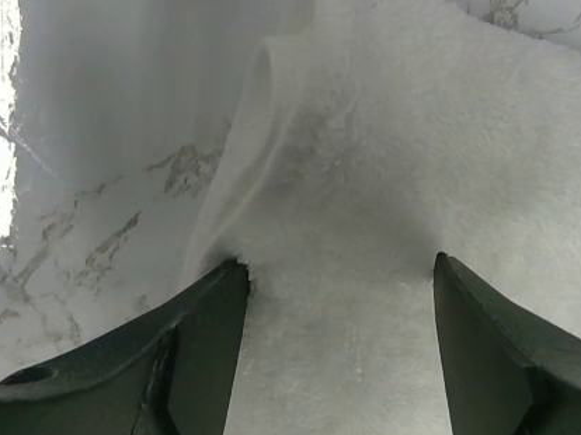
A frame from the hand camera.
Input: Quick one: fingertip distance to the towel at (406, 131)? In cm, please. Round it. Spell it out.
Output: four centimetres
